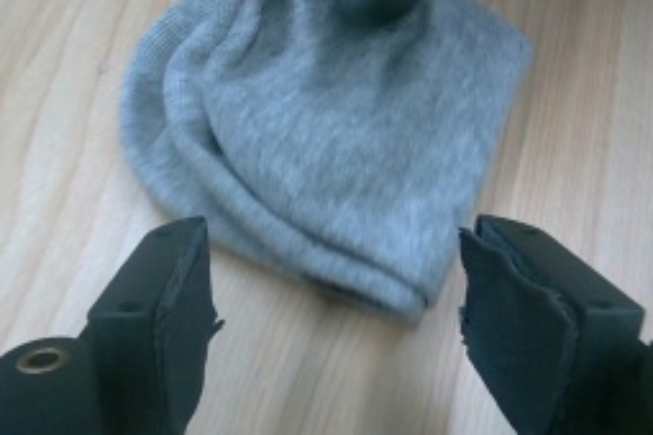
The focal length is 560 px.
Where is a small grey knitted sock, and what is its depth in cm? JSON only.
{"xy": [313, 126], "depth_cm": 14.2}
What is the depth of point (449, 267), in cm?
12.8
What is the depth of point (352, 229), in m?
0.127
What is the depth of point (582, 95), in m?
0.159
